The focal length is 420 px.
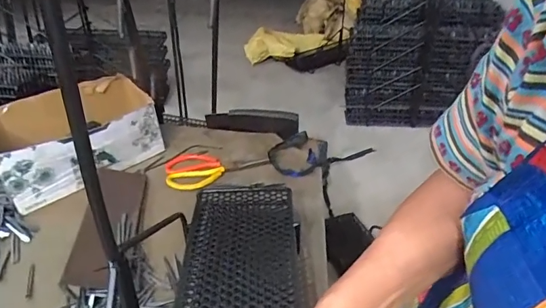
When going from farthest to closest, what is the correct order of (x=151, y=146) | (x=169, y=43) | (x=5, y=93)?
(x=169, y=43), (x=5, y=93), (x=151, y=146)

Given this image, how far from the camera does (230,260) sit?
53.2cm

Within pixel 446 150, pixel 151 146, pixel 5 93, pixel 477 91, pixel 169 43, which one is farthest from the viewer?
pixel 169 43

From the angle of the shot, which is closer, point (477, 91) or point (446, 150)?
point (477, 91)

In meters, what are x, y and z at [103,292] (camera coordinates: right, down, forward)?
(-0.225, 0.184, 0.561)

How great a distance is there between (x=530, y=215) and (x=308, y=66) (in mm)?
2170

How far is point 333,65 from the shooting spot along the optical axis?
2.353 meters

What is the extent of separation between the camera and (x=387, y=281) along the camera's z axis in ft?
1.199

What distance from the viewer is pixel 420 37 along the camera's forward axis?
1596mm

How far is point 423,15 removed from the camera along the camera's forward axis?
1564 millimetres

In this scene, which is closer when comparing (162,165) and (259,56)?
(162,165)

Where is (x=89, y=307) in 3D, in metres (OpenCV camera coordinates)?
(-0.237, 0.198, 0.545)

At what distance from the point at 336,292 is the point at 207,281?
20.5 cm

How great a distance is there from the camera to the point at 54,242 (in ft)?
2.240

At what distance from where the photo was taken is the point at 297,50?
2.324 m

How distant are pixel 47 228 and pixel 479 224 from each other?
66.7 cm

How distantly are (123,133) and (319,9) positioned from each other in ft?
6.033

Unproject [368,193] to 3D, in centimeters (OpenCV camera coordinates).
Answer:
(33.3, 13.5, 146.8)

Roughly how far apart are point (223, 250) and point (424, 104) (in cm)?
142.5

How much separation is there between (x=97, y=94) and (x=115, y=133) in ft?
0.604

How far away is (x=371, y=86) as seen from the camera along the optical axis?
68.66 inches

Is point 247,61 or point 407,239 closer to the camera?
point 407,239

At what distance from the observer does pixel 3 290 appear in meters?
0.587
